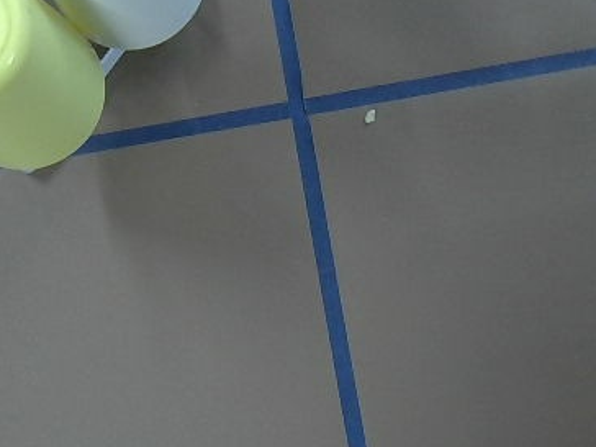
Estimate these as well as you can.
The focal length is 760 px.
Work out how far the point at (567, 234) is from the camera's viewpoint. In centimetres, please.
42.5cm.
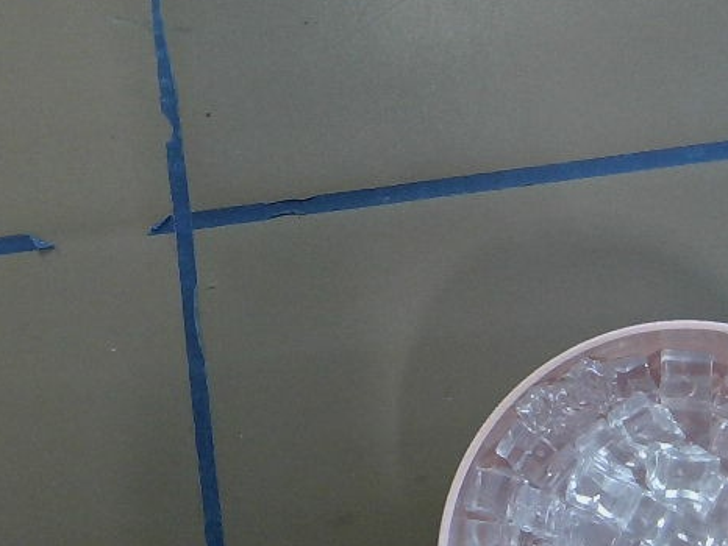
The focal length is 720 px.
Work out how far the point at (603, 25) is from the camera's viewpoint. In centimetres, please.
39.3cm.
